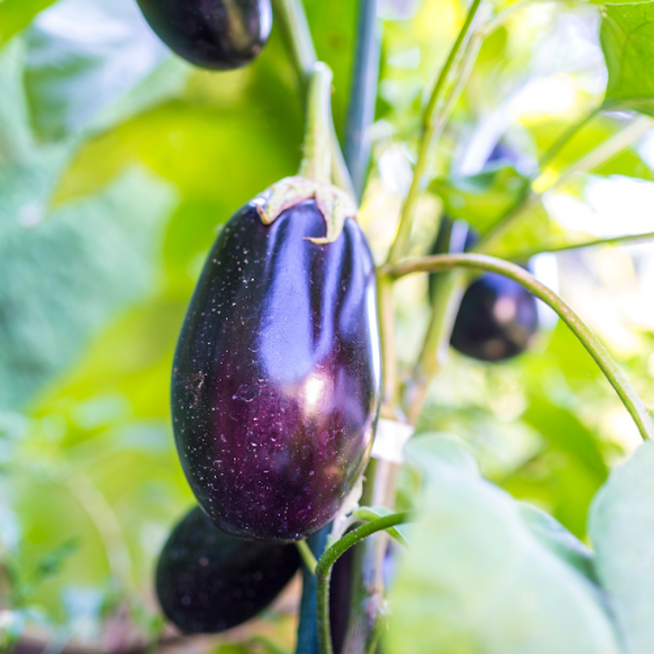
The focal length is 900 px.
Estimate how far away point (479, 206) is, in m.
0.56
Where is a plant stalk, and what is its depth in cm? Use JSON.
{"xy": [318, 126], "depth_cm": 42.4}
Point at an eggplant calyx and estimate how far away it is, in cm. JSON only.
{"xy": [302, 192], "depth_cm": 40.3}
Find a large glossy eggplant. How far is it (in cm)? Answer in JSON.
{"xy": [279, 373], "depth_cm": 34.6}
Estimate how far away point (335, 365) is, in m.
0.35
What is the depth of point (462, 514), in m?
0.26
